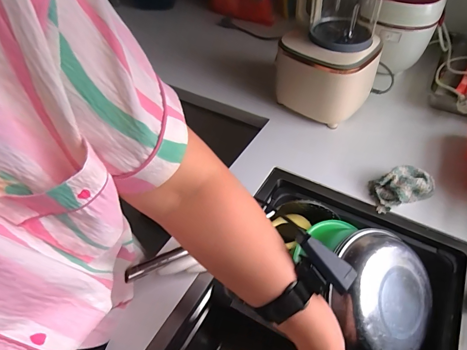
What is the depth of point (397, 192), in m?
0.568
